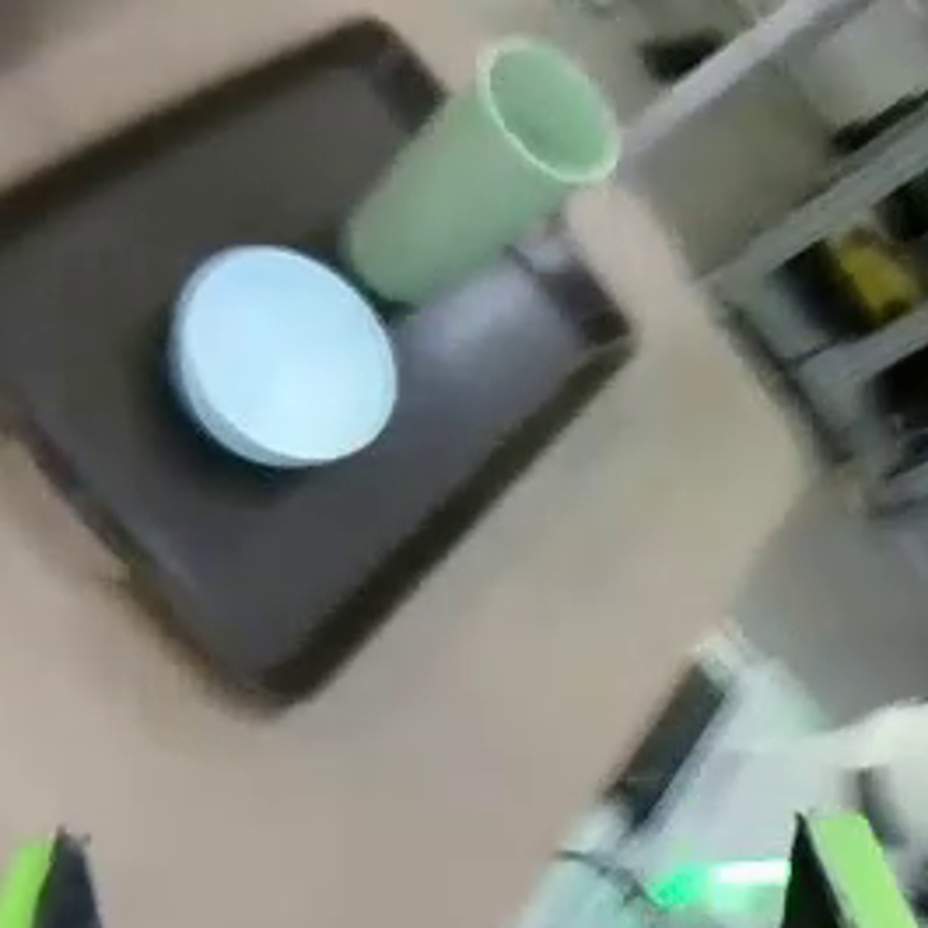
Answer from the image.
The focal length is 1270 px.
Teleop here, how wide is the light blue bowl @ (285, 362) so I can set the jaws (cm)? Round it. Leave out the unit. 12
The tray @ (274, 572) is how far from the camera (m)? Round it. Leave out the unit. 0.63
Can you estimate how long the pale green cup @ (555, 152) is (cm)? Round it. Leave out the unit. 17
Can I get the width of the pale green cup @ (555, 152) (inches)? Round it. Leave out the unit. 3
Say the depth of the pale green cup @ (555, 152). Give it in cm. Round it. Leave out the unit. 68
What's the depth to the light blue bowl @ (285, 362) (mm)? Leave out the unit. 610
